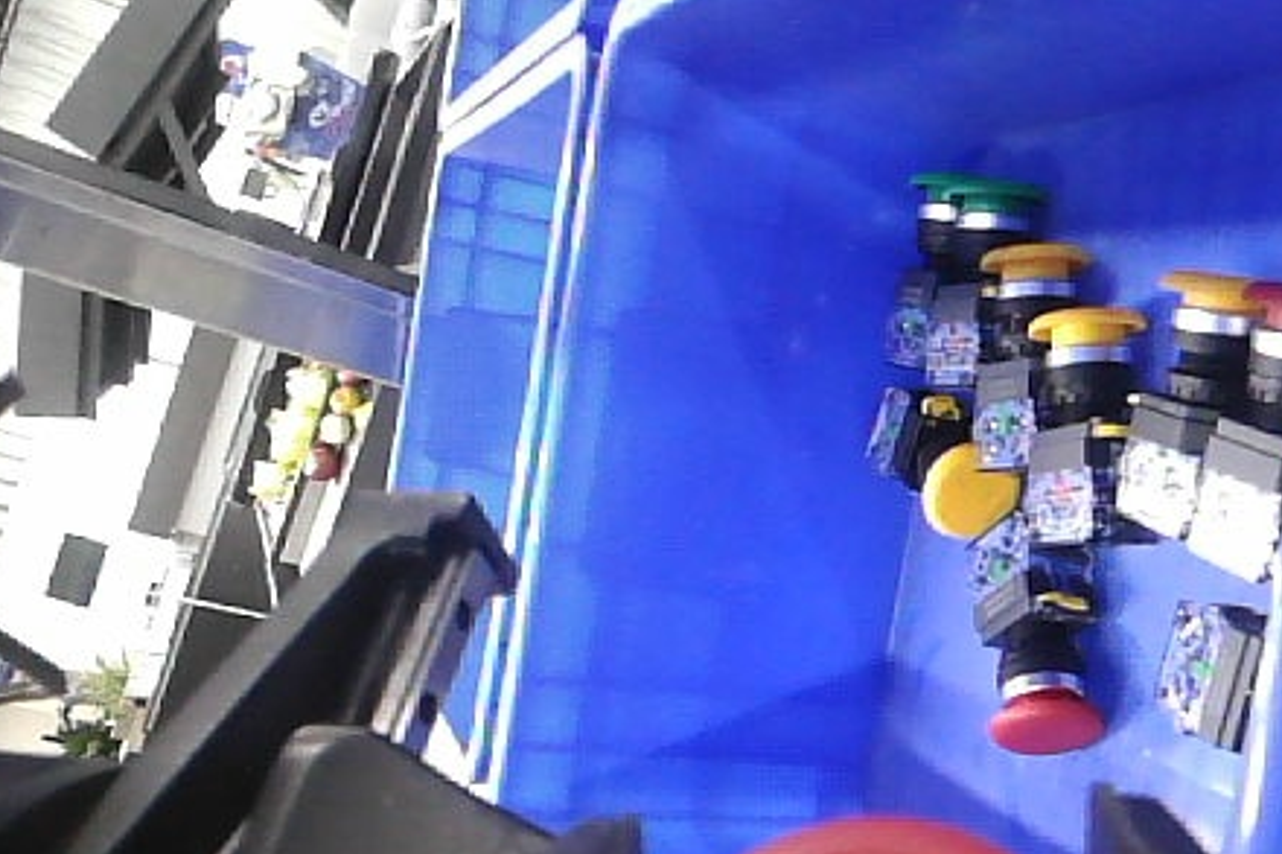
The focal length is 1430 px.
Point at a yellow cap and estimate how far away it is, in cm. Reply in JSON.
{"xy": [968, 499], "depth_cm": 52.0}
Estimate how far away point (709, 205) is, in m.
0.571
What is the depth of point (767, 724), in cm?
60.5
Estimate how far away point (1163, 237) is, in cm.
46.2
